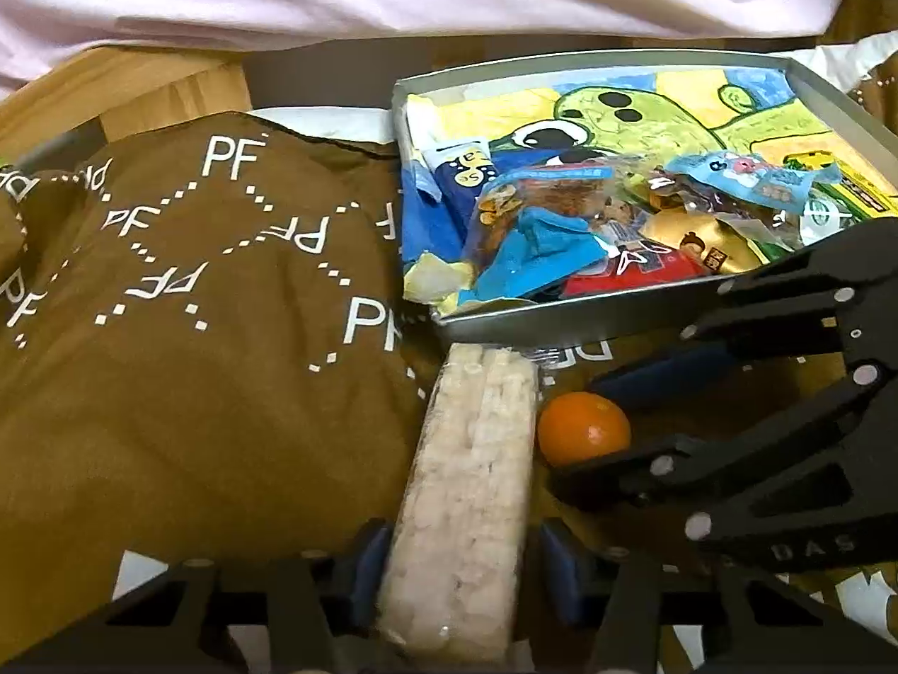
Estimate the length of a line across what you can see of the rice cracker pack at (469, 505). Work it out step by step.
Real size ≈ 3.4 cm
Edge pixels: (404, 496), (528, 513)
Size in the image = √((528 − 404)² + (513 − 496)²) = 125 px
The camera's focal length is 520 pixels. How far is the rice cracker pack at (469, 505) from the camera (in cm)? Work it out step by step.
Distance from the camera = focal length × real size / size in the image = 520 × 3.4 / 125 = 14.1 cm
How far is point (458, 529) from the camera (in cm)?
13.4
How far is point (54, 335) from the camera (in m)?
0.172
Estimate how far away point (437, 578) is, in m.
0.124
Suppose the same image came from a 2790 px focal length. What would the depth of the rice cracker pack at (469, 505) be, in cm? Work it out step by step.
Distance from the camera = focal length × real size / size in the image = 2790 × 3.4 / 125 = 75.9 cm
